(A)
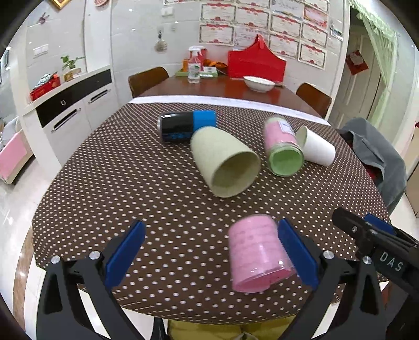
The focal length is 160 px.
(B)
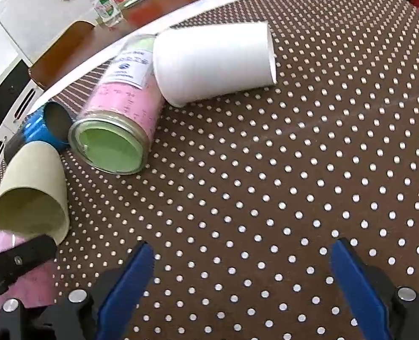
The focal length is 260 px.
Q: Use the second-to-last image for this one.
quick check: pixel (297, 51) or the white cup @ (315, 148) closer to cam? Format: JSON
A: {"estimate": "white cup @ (315, 148)"}
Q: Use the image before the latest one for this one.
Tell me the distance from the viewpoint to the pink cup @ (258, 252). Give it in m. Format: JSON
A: {"estimate_m": 0.127}
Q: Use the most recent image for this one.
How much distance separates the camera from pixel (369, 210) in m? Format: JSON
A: {"estimate_m": 0.121}
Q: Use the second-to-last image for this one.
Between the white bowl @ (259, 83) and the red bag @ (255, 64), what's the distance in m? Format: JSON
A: {"estimate_m": 0.404}
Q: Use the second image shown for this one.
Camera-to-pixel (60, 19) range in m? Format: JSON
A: {"estimate_m": 1.094}
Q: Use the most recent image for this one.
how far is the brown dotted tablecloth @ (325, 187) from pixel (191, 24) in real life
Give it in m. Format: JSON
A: {"estimate_m": 0.350}
